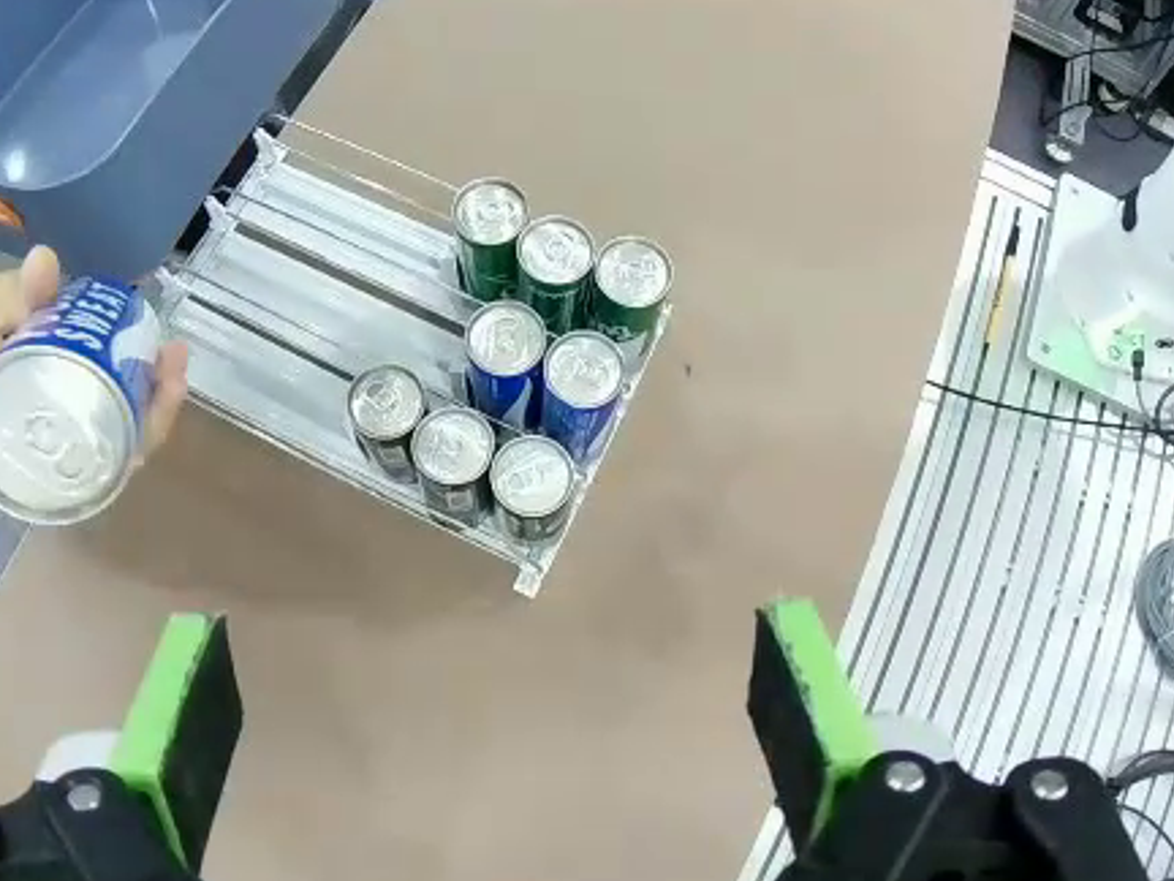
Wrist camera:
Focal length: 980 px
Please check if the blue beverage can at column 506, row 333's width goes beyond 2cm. yep
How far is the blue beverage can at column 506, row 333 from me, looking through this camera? around 61.5cm
